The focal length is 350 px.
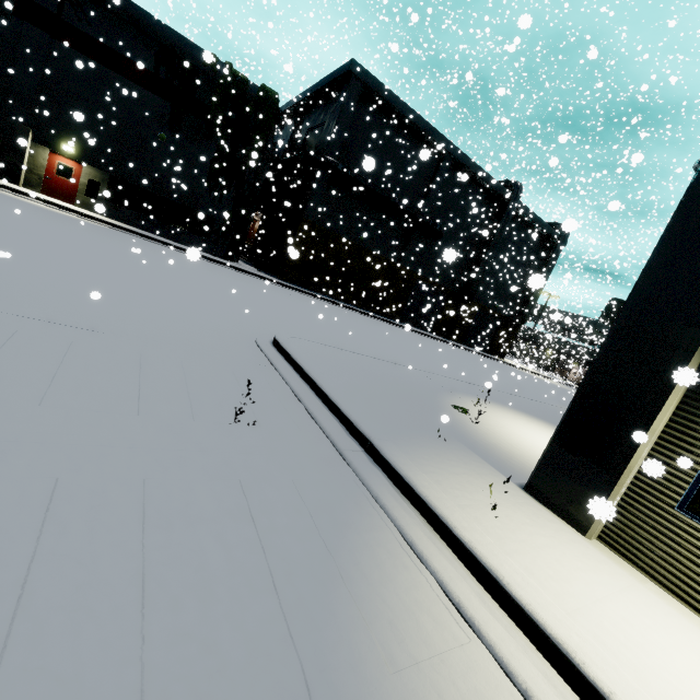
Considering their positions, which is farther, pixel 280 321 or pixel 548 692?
pixel 280 321

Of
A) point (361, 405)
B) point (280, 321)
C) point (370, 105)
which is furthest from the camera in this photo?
point (370, 105)

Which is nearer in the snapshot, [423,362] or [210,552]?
[210,552]

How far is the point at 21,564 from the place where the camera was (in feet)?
6.55

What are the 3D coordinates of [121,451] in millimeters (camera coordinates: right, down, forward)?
(-2072, 919, 3180)

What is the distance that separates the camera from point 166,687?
173cm

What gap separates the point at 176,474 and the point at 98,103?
24592 millimetres

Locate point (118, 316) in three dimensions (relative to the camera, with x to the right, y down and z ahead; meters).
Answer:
(-4.26, -0.61, 6.44)

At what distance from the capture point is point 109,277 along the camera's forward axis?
894cm

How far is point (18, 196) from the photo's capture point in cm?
1675

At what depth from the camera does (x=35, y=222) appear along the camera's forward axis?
1212 centimetres

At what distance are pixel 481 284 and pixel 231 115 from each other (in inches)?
1118

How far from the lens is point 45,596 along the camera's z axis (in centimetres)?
190

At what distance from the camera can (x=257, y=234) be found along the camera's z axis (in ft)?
114

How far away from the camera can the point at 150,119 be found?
66.3ft

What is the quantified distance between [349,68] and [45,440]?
94.7 ft

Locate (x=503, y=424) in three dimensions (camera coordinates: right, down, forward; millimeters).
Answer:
(3952, 1927, 9000)

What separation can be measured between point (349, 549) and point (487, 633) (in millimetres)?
1211

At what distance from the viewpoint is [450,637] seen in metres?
2.64

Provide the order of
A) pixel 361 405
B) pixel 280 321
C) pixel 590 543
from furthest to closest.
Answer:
pixel 280 321
pixel 361 405
pixel 590 543

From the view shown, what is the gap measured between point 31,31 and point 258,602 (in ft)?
87.9

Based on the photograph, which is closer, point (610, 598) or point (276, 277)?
point (610, 598)

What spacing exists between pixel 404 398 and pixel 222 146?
72.9 ft
